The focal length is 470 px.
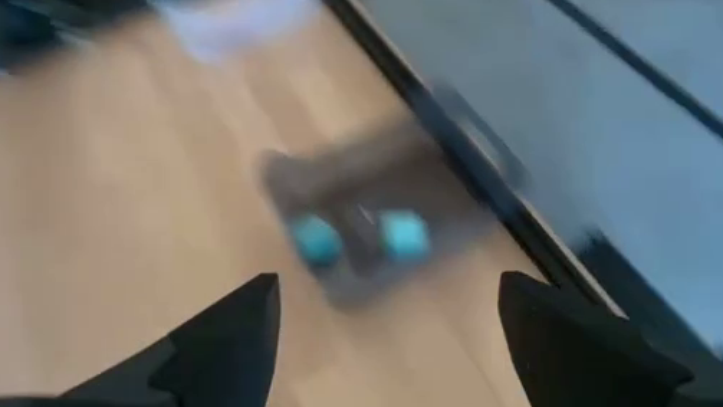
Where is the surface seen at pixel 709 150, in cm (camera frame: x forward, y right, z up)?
(151.0, 112.1, 17.1)

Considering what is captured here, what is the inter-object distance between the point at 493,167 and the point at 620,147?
4.318 feet

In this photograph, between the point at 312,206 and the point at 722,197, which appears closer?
the point at 312,206

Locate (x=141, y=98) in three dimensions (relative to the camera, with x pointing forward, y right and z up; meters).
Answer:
(0.549, -0.263, 0.125)

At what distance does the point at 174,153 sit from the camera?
0.51m

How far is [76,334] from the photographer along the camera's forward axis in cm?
40.7

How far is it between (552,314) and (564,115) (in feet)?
5.46

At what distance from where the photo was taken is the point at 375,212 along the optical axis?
46.2 cm

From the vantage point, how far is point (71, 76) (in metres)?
0.57

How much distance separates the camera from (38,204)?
18.84 inches

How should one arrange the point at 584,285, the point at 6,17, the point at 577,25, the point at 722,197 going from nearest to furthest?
the point at 584,285 < the point at 6,17 < the point at 722,197 < the point at 577,25

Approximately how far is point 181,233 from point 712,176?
1632mm

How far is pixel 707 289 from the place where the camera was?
1.30m

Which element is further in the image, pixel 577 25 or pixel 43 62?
pixel 577 25

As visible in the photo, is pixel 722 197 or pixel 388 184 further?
pixel 722 197

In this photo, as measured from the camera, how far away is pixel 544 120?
157.7 cm

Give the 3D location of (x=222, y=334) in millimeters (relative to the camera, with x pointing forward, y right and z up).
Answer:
(72, -22, -21)

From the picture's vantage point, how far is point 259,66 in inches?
22.41

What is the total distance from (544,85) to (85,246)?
1.57 meters

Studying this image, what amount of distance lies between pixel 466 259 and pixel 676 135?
4.828ft

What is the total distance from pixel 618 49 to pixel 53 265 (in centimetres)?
187.1

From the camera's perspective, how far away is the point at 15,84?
0.57 meters

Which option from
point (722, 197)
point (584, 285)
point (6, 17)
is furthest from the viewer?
point (722, 197)
